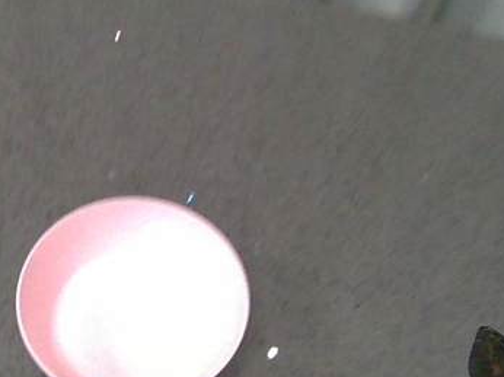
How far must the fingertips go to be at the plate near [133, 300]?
~25.3 cm
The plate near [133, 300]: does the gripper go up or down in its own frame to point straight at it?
down
